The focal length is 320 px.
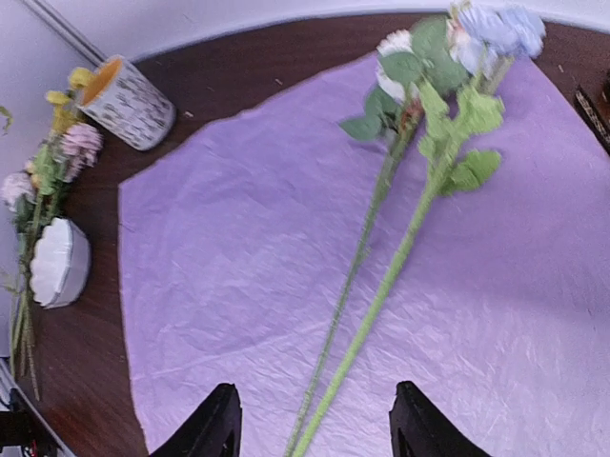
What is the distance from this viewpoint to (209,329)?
29.1cm

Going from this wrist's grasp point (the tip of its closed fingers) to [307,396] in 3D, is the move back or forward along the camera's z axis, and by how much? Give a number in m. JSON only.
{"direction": "forward", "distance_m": 0.145}

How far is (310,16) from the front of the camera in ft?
1.36

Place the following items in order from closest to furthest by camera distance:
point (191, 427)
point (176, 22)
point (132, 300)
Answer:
point (191, 427)
point (132, 300)
point (176, 22)

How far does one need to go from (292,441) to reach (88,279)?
35.0 cm

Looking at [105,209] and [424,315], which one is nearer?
[424,315]

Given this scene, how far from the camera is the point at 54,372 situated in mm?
353

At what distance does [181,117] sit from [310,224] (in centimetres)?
26.8

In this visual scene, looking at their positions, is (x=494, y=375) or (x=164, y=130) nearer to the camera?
(x=494, y=375)

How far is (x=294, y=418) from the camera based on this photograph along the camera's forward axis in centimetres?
23.8

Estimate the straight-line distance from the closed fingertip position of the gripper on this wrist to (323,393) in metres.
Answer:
0.17

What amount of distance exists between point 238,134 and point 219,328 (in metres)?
0.22

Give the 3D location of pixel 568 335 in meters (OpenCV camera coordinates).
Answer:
(0.202, 0.085, 0.185)

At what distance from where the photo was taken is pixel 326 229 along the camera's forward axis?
28.4cm

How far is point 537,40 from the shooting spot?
0.697 ft

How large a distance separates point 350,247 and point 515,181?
0.16 metres

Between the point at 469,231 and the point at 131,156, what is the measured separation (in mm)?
456

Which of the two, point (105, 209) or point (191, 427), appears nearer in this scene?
point (191, 427)

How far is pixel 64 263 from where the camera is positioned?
0.36 meters

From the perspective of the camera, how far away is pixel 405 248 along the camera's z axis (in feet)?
0.80

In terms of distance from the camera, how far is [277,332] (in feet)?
0.88

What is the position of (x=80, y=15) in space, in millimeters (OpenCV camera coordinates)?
(-490, -451, 465)

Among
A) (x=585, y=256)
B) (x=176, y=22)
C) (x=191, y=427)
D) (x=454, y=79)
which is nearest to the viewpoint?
(x=191, y=427)

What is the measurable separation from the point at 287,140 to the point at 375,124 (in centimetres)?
9.6

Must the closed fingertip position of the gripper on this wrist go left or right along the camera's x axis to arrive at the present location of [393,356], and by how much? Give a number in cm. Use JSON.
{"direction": "right", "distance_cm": 6.3}

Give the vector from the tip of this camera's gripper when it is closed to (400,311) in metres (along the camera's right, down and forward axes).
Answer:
(0.070, 0.012, 0.149)

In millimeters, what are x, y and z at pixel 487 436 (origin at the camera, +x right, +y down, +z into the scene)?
(135, 160, 184)
